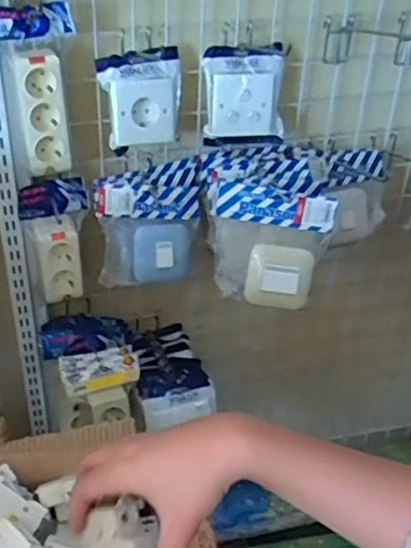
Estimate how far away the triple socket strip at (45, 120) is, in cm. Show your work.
Edges: (34, 49), (52, 173)
Actual span: about 16.2 cm
Span in pixels = sqrt((52 - 34)^2 + (173 - 49)^2) = 125 px
Focal length: about 640 px
Depth = focal length * actual span / span in pixels = 640 * 16.2 / 125 = 82.9 cm
